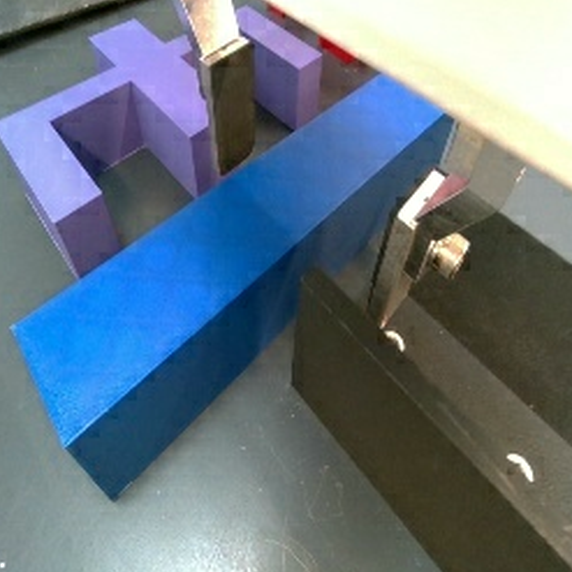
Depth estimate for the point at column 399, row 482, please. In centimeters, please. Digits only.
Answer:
11.0
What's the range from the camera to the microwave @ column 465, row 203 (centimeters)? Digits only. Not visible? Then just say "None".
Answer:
None
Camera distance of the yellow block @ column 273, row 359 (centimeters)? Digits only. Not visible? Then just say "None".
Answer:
None
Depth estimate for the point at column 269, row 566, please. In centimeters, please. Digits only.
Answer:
11.1
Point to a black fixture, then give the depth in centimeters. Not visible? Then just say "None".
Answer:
column 452, row 411, 8.7 cm
